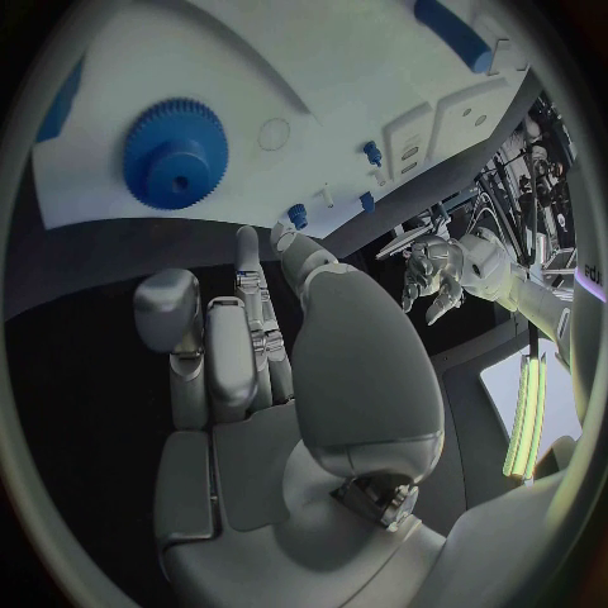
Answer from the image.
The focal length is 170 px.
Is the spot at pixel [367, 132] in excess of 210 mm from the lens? No
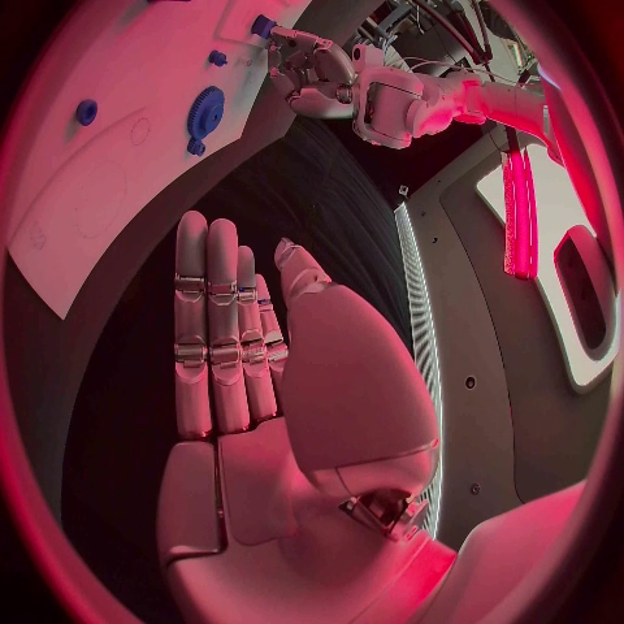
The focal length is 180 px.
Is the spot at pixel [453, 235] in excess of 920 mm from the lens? Yes
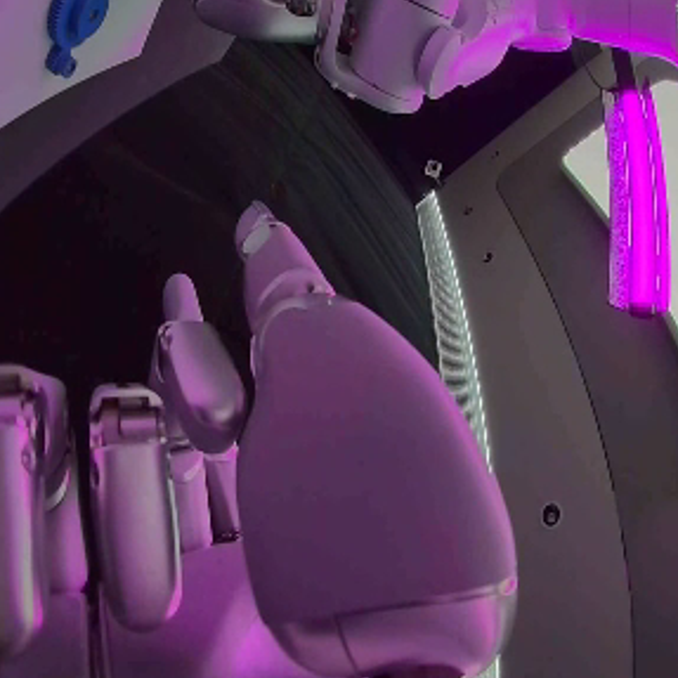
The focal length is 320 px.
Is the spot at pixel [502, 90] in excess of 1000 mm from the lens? Yes
